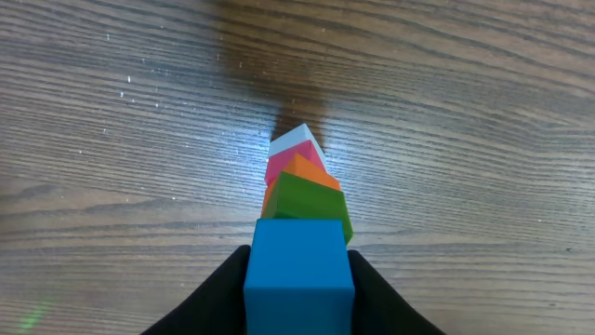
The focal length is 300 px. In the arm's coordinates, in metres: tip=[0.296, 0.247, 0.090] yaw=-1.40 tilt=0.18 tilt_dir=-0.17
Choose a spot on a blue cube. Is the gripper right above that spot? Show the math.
Blue cube: pixel (299, 273)
Where the gripper would land: (299, 260)
Gap right in the picture ≈ 0.000 m
Gap up in the picture ≈ 0.008 m, ignoring height (the point only appears below the landing spot because of the viewpoint)
Picture right, in the arm's axes = (cos(yaw), sin(yaw)) = (cos(-1.40), sin(-1.40)) = (0.170, -0.985)
Picture up, in the arm's axes = (-sin(yaw), cos(yaw)) = (0.985, 0.170)
Move = gap right × picture right + gap up × picture up = 0.000 × (0.170, -0.985) + 0.008 × (0.985, 0.170) = (0.008, 0.001) m
Target = tip + move = (0.296, 0.247) + (0.008, 0.001) = (0.304, 0.248) m
Distance to move = √(0.008² + 0.001²) = 0.008 m
Lined up (within 0.02 m)? 0.008 < 0.02, so yes
